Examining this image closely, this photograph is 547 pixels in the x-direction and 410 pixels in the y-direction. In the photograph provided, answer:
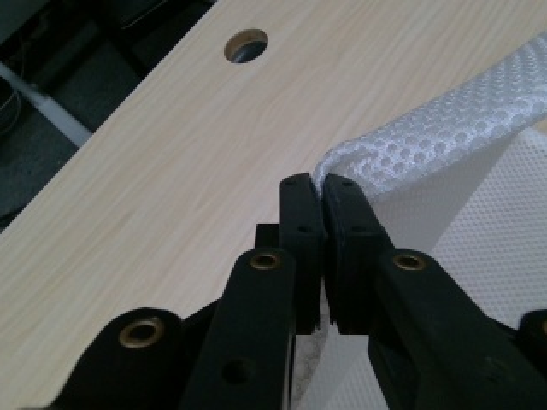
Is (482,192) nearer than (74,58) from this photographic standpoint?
Yes

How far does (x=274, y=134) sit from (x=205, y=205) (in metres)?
0.087

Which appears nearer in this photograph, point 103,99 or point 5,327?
point 5,327

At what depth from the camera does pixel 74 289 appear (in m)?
0.320

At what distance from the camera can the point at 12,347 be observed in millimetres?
312

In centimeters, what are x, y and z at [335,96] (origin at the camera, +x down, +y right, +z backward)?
(-9.7, 5.6, -32.8)

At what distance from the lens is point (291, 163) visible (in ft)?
1.029

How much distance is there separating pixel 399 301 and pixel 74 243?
1.122 feet

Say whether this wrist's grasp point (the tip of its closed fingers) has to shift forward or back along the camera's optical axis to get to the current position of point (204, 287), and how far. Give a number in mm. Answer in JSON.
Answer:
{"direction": "forward", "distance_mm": 177}

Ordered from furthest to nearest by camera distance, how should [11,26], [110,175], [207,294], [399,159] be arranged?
[11,26] > [110,175] > [207,294] > [399,159]

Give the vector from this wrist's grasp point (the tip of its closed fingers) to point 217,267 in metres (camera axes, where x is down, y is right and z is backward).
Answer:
(0.043, -0.059, -0.181)

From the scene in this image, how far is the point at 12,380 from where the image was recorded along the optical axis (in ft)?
0.981

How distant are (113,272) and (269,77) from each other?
0.227 meters

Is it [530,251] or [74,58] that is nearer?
[530,251]

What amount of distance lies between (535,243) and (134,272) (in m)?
0.298

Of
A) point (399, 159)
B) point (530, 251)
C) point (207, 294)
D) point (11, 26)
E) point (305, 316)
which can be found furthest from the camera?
point (11, 26)

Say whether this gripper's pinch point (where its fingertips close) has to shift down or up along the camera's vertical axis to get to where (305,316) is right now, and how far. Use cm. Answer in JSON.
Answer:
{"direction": "down", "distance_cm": 1.9}

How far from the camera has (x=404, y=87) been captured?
31.3cm

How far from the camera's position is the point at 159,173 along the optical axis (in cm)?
34.7

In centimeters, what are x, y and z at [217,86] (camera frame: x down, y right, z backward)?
(-12.0, -5.5, -37.4)

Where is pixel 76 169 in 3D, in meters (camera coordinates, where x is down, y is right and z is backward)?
(-0.035, -0.198, -0.380)

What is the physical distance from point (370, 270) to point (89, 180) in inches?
13.92

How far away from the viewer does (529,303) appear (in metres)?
0.221

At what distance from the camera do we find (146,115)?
0.385m

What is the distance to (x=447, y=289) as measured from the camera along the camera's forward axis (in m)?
0.065

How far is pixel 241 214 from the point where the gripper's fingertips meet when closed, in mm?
199

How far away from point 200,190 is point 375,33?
0.725ft
